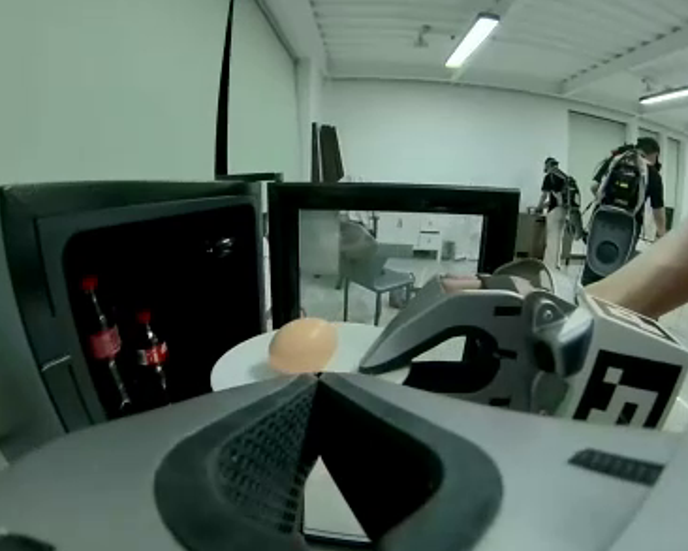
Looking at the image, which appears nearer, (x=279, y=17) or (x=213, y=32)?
(x=213, y=32)

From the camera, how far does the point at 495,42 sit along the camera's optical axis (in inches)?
103.35

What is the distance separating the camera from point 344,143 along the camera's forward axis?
4037mm

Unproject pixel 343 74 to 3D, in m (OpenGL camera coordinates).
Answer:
(0.033, 3.023, -3.643)

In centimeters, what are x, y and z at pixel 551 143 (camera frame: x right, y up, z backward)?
(354.6, 208.4, -391.9)

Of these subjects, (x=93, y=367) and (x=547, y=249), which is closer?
(x=93, y=367)

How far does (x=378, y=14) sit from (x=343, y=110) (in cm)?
167.8

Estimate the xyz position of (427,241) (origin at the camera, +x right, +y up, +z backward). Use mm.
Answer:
(132, 51, -437)

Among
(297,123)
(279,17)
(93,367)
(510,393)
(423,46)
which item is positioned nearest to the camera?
(510,393)

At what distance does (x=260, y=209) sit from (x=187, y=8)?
4.750 ft

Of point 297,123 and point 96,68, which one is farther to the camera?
point 297,123

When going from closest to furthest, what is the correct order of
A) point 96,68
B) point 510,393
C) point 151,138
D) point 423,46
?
point 510,393, point 96,68, point 151,138, point 423,46

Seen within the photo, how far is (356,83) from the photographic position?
3.78 meters

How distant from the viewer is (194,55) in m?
1.10

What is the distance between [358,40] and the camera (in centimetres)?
290.1

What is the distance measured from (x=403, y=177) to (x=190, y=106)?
11.362 ft

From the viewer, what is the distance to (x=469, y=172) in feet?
13.41

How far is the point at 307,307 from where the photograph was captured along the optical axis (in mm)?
488

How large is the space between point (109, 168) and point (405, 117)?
13.585 ft

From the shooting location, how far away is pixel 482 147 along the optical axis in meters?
3.98

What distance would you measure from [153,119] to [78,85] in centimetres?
42.0

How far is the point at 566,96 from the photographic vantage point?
356.6 centimetres

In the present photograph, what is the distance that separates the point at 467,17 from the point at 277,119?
2367 mm
